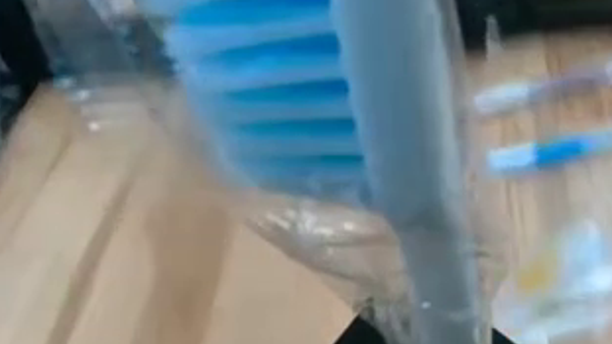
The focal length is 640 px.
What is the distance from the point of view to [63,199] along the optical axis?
1.595 feet

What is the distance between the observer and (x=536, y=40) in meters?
0.494

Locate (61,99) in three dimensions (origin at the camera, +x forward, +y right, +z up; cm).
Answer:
(58.2, -21.3, 6.3)

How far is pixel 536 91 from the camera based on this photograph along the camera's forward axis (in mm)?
452

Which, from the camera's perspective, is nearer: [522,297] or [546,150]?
[522,297]

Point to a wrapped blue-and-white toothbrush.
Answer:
[382, 113]

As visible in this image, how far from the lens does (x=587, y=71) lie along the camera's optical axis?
1.495 ft

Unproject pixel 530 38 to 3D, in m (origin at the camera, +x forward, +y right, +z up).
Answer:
(0.497, 0.177, 0.105)

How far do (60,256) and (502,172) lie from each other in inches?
11.93

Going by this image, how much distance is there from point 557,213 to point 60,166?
0.373 meters

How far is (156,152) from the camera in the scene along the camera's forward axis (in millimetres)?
502

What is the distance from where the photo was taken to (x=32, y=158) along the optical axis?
53.0 centimetres

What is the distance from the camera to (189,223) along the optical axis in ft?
1.444

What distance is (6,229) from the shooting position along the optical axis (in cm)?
47.7

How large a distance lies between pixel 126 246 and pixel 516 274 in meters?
0.254

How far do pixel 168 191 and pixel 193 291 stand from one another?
9.8 centimetres

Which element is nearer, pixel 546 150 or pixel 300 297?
pixel 300 297

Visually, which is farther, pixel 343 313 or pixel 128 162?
pixel 128 162
